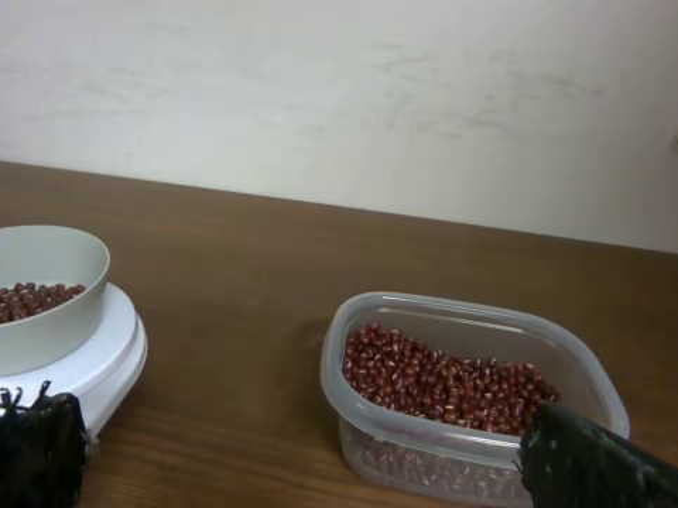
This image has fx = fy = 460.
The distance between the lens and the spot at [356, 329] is 11.9 inches.
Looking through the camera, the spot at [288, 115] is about 22.8 inches away.
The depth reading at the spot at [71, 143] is 24.5 inches.
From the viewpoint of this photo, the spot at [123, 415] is 11.4 inches away.
